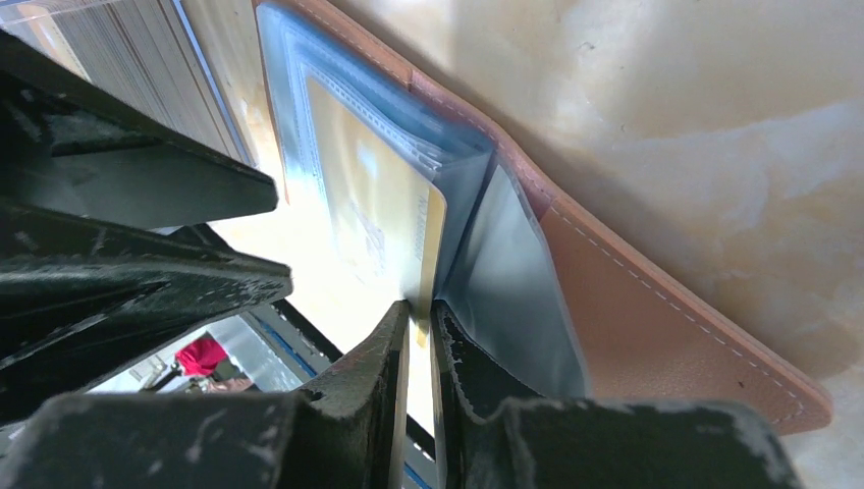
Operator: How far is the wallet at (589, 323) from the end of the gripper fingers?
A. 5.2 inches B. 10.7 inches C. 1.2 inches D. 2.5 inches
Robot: D
